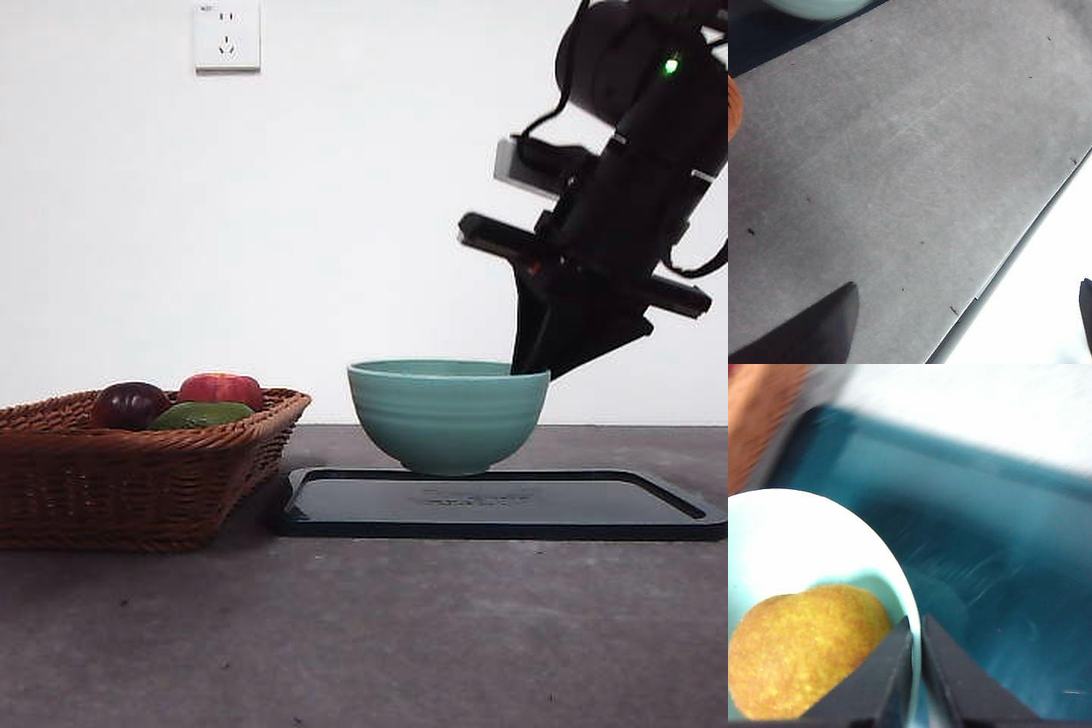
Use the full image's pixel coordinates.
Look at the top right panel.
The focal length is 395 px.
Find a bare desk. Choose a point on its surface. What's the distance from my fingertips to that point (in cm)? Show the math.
Where the fingertips would meet: at (973, 291), depth: about 12.3 cm
Bare desk: at (911, 161), depth: about 34.2 cm
Forward = object depth - fingertip depth = 34.2 - 12.3 = 21.9 cm
Right of the fingertips: about -5.2 cm
Down from the fingertips: about -5.9 cm
Straight-line distance = sqrt(forward^2 + right^2 + down^2) = sqrt(21.9^2 + (-5.2)^2 + (-5.9)^2) = 23.3 cm
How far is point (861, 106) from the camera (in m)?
0.34
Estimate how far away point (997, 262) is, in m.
0.35
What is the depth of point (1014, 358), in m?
0.33
